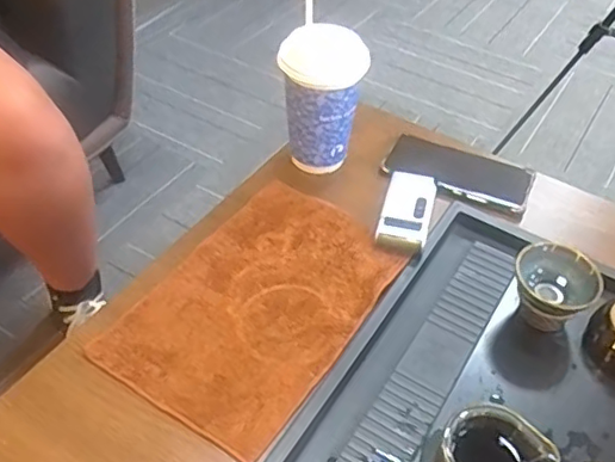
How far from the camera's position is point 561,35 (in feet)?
6.57

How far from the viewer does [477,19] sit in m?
2.03

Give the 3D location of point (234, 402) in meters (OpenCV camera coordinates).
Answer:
(-0.057, 0.134, 0.527)

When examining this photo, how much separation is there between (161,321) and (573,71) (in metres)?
1.62

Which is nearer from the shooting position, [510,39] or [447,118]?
[447,118]

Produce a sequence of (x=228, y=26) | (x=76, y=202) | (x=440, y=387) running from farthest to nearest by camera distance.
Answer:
(x=228, y=26)
(x=76, y=202)
(x=440, y=387)

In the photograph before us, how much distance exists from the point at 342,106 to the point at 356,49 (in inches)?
2.29

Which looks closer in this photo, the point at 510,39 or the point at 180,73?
the point at 180,73

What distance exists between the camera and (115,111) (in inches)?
50.78

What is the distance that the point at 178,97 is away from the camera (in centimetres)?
168.0

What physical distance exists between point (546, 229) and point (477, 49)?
1.35 m

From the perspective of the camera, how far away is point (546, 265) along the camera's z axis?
0.58 meters

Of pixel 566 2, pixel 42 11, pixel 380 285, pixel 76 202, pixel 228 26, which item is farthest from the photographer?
pixel 566 2

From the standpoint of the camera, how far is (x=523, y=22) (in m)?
2.05

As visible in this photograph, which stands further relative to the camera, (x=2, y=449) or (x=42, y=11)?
(x=42, y=11)

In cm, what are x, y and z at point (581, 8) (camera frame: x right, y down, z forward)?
(89.8, -72.8, 212.3)

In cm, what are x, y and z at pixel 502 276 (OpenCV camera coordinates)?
(18.9, 4.4, 63.8)

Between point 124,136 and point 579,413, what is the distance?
1.25 meters

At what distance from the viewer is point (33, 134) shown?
2.680ft

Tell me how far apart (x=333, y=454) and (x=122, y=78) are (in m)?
0.95

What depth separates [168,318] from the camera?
581 mm

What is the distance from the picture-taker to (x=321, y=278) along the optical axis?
620 millimetres

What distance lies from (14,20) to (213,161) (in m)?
0.50
